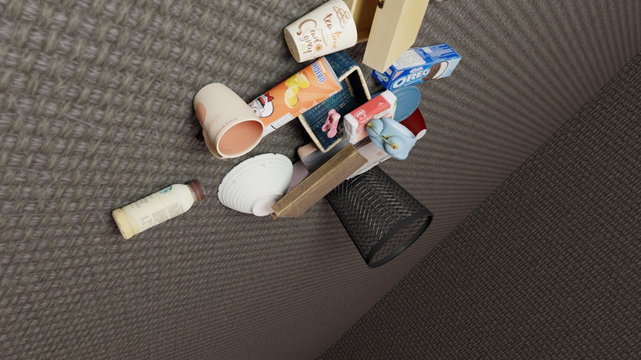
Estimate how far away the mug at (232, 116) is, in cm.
73.8
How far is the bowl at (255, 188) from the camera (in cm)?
99.0
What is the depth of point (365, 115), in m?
0.91
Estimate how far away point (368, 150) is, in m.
1.02
